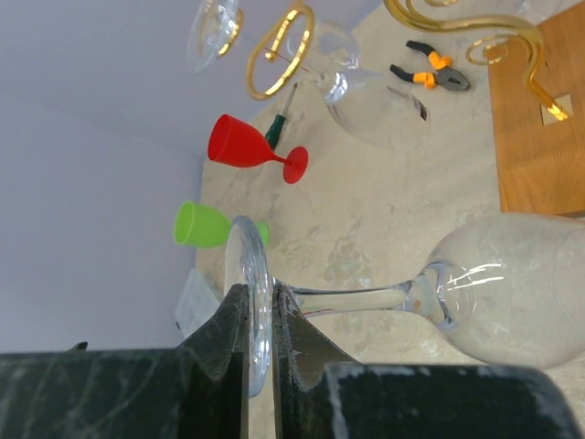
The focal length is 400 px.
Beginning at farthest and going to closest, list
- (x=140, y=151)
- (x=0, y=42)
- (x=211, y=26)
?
(x=140, y=151) > (x=0, y=42) > (x=211, y=26)

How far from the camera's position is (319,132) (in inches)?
28.76

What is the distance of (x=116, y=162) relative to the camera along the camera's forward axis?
99.6cm

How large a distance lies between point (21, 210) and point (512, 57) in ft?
3.04

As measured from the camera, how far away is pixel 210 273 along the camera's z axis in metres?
0.95

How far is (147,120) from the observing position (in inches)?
38.68

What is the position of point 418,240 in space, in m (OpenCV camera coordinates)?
(0.159, 0.027, 0.514)

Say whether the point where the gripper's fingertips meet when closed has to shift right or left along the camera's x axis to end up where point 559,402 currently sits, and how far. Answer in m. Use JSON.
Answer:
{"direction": "right", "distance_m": 0.033}

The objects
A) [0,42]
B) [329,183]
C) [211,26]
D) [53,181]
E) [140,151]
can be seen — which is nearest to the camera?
[211,26]

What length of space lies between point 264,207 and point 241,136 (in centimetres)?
20.0

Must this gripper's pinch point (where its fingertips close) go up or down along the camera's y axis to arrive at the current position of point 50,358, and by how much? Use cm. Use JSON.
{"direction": "up", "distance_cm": 1.6}

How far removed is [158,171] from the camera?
41.94 inches

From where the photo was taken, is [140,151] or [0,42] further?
[140,151]

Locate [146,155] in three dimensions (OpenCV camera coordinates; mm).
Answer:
(-396, -172, 1055)

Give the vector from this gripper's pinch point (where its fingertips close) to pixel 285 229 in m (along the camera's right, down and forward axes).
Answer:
(-0.003, -0.010, 0.600)

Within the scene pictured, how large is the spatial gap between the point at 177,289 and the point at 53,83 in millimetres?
556

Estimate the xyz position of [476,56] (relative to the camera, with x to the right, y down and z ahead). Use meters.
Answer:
(0.228, -0.203, 0.507)

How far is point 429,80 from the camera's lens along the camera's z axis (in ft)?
1.77

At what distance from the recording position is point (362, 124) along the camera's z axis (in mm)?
349

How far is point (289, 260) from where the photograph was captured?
71.8cm

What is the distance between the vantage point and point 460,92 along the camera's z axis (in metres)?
0.52

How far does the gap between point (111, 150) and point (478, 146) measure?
34.02 inches

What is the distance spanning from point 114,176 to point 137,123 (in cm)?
14.7

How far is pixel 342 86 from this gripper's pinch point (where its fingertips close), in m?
0.23

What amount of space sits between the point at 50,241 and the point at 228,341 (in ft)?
3.02

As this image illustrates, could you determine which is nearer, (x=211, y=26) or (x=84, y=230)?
(x=211, y=26)

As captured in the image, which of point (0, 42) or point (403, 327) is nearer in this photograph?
point (403, 327)
